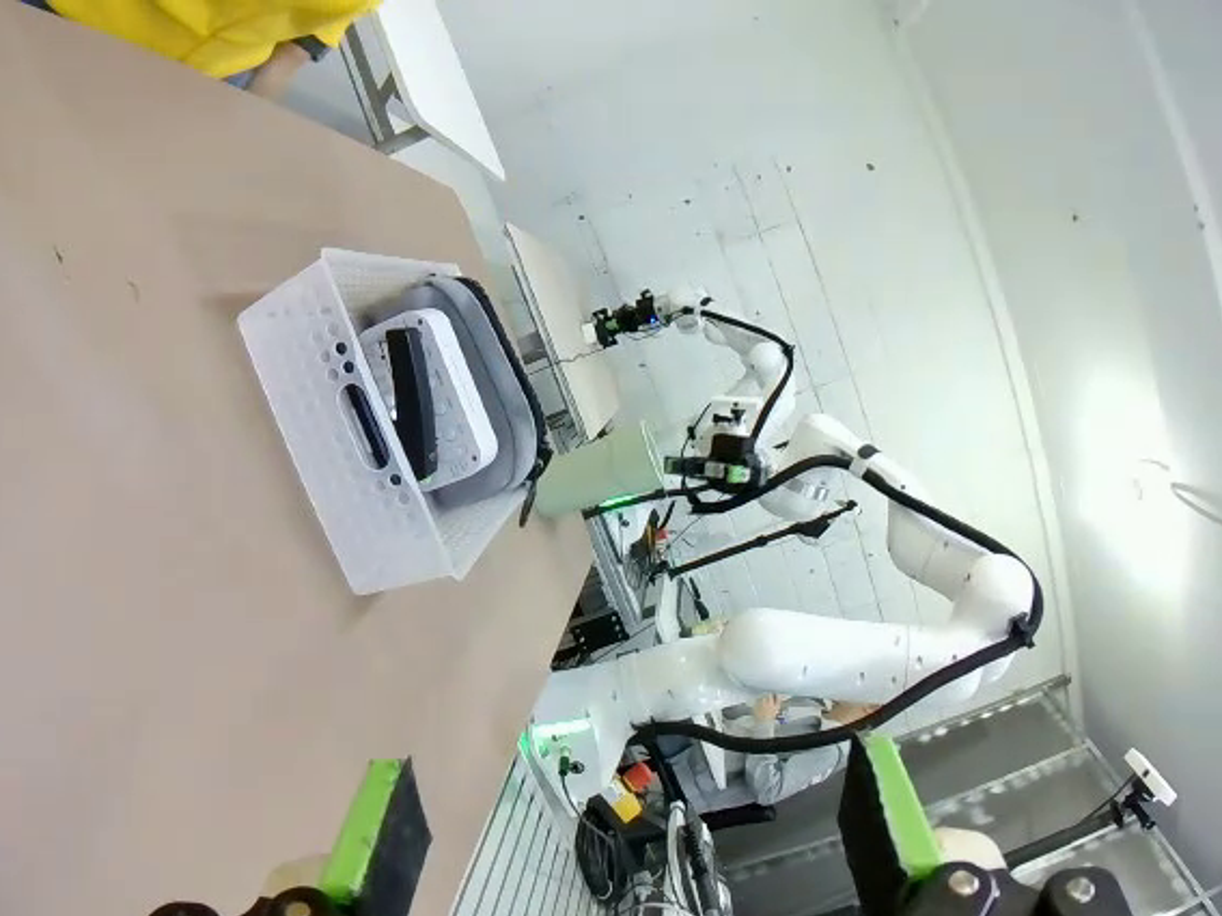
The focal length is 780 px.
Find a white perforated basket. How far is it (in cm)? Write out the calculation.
Location: (393, 539)
Opposite edges: (334, 251), (429, 578)
Span in pixels = sqrt((429 - 334)^2 + (578 - 251)^2) = 341 px
Physical span ≈ 20.8 cm
Depth = focal length * physical span / span in pixels = 780 * 20.8 / 341 = 47.6 cm
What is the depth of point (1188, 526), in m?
2.160
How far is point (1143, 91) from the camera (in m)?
1.480
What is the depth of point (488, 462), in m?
0.605
